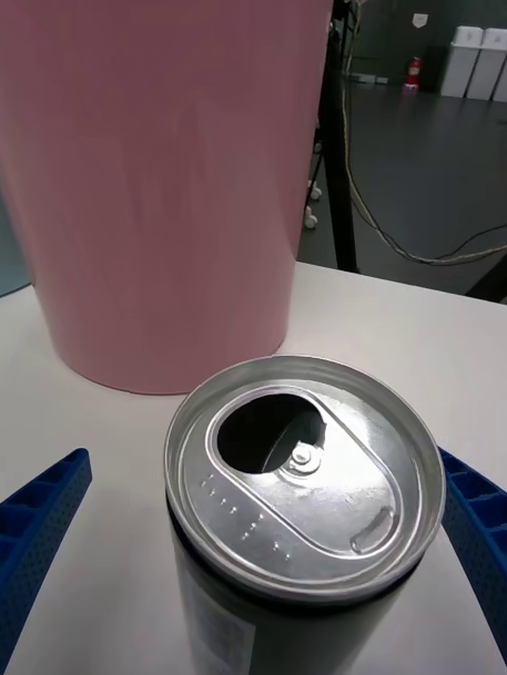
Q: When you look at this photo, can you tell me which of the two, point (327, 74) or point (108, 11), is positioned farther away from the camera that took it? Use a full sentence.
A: Of point (327, 74) and point (108, 11), the one sitting further away is point (327, 74).
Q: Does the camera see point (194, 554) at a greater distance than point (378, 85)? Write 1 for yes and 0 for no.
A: 0
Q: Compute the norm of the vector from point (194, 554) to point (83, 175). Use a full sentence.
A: The distance from point (194, 554) to point (83, 175) is 131 mm.
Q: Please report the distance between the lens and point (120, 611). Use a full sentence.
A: Point (120, 611) sits 151 mm from the camera.
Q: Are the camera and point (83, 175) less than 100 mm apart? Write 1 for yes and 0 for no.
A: 0
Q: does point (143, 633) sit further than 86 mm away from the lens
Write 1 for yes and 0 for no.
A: 1
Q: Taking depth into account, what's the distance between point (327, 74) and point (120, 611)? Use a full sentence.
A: The real-world distance between point (327, 74) and point (120, 611) is approximately 688 mm.
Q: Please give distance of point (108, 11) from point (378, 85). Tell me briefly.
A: Straight-line distance, point (108, 11) to point (378, 85): 6601 mm.
